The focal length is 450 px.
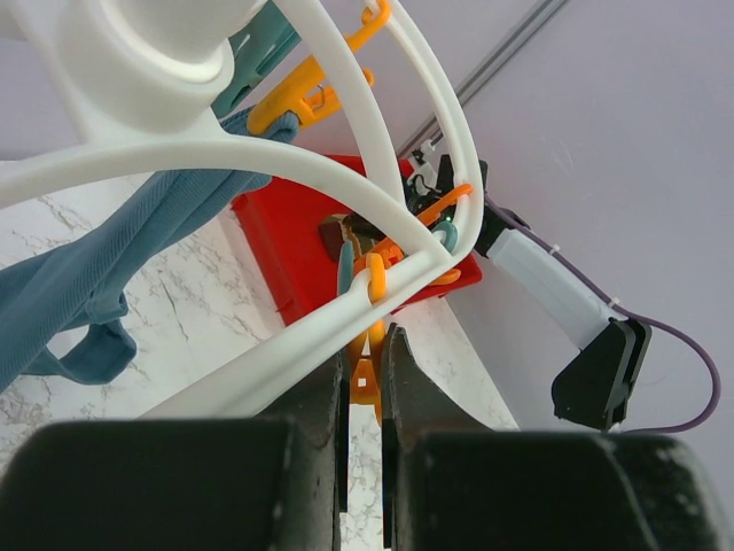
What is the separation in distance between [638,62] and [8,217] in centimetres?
87.3

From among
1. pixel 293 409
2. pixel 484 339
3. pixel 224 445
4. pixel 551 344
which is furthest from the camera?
pixel 484 339

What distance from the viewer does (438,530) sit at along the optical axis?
0.03 meters

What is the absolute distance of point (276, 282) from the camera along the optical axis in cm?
63.4

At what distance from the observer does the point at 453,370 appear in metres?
0.81

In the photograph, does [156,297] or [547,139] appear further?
[547,139]

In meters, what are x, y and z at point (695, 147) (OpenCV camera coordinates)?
(0.472, -0.190, 0.650)

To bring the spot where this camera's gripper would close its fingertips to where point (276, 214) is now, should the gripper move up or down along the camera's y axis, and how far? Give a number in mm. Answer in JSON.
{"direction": "up", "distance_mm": 122}

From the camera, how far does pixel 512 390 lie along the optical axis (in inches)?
35.75

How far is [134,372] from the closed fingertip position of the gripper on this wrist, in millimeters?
440

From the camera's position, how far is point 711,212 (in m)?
0.65

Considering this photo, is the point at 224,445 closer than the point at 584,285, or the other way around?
the point at 224,445

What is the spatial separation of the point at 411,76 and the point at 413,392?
2.497ft

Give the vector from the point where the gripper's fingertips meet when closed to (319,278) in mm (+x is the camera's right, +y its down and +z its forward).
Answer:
(-85, -17, 570)

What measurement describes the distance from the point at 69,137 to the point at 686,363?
3.087 feet

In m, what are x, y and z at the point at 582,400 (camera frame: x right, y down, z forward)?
(0.240, 0.141, 0.512)

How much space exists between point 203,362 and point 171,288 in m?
0.10

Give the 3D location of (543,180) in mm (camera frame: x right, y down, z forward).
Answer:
(305, -174, 805)

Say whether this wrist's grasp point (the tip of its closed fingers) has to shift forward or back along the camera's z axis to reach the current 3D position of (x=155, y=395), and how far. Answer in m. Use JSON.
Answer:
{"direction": "forward", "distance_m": 0.343}

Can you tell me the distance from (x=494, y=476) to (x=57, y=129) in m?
0.66

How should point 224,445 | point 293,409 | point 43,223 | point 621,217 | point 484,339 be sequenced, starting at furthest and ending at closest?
point 484,339 > point 621,217 > point 43,223 > point 293,409 > point 224,445

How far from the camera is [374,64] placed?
685mm

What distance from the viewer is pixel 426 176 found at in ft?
2.40

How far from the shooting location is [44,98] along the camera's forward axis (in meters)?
0.49

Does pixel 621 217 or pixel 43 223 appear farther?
pixel 621 217

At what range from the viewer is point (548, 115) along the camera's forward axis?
0.78 metres

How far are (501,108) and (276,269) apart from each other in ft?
1.72
